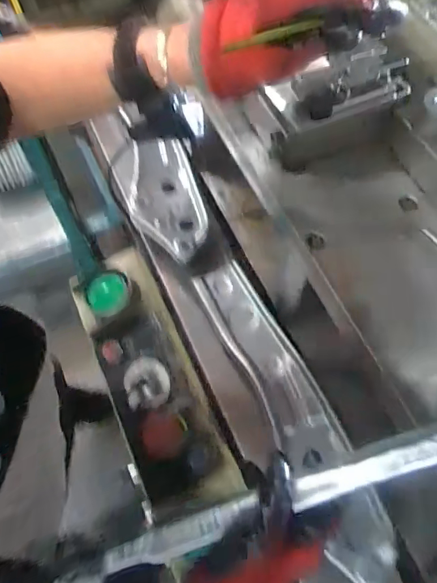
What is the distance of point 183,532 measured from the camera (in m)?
0.371

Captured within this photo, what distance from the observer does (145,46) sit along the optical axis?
14.15 inches

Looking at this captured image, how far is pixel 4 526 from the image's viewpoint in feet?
0.940

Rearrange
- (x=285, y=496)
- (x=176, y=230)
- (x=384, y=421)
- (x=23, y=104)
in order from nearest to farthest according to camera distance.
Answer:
(x=285, y=496) < (x=23, y=104) < (x=384, y=421) < (x=176, y=230)

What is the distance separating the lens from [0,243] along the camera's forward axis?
4.165ft

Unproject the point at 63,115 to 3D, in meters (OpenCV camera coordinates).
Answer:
(-0.144, -0.163, 0.416)

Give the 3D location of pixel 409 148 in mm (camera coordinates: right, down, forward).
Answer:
(220, -165, 516)

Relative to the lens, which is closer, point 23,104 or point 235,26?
point 235,26

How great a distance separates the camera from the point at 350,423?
0.470m

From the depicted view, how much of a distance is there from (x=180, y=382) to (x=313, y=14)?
51.1cm

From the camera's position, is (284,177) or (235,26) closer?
(235,26)

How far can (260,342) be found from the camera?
2.100ft

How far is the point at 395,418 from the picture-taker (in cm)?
43.4

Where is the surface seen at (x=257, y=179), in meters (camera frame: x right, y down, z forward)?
(0.049, -0.139, 0.557)

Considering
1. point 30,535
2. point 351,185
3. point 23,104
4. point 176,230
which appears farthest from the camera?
point 176,230

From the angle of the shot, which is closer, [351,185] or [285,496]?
[285,496]

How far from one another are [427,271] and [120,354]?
0.439 m

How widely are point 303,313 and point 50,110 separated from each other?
0.391 metres

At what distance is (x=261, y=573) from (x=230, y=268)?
0.404 meters

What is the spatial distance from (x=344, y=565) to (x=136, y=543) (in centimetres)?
26.9

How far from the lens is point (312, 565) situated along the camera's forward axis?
1.168 ft

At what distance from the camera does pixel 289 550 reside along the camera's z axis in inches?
14.35

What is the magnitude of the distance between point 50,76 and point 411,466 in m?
0.433
